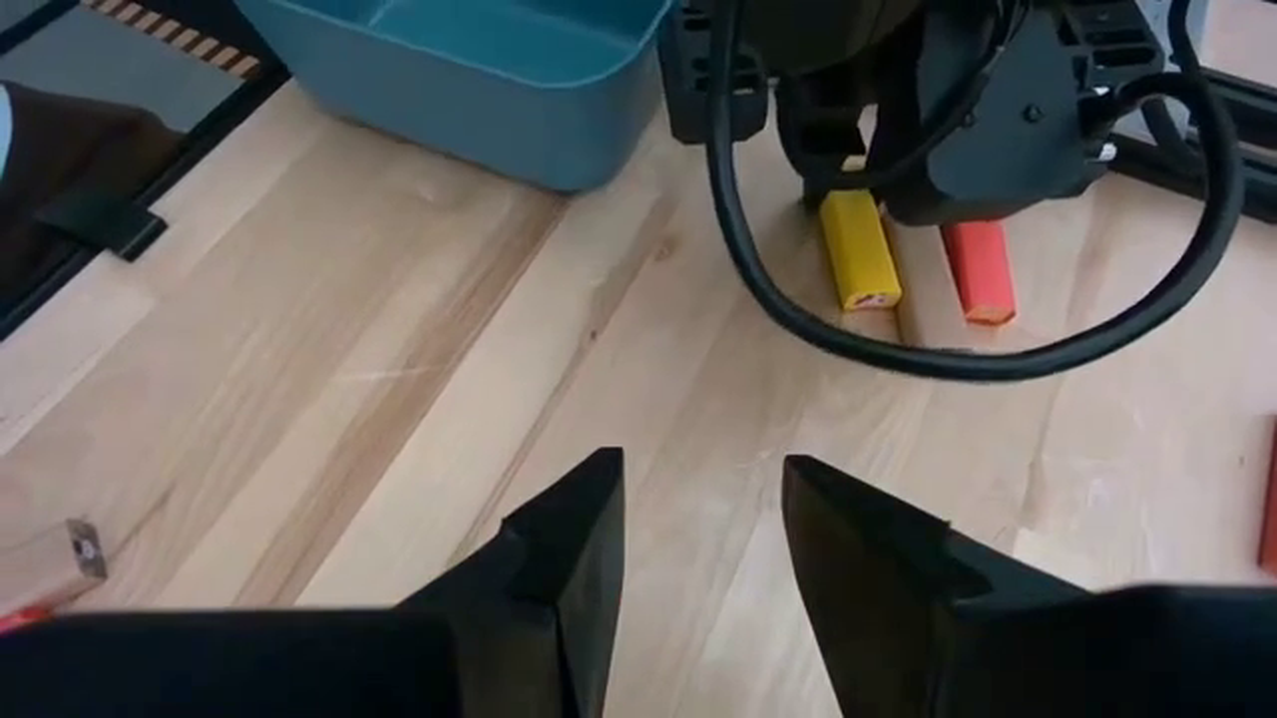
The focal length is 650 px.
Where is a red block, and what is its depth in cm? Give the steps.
Location: (972, 238)
Edge pixels: (955, 278), (1008, 268)
Size in pixels = sqrt((1008 - 955)^2 + (278 - 268)^2) = 54 px
Physical size ≈ 2.5 cm
Distance from the camera = focal length * physical size / size in pixels = 650 * 2.5 / 54 = 30.1 cm
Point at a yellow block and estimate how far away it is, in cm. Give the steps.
Location: (866, 280)
Edge pixels: (831, 258), (886, 242)
Size in pixels = sqrt((886 - 831)^2 + (258 - 242)^2) = 57 px
Physical size ≈ 2.6 cm
Distance from the camera = focal length * physical size / size in pixels = 650 * 2.6 / 57 = 29.6 cm
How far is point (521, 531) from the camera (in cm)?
7.4
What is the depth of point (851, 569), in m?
0.079
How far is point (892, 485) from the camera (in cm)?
26.1
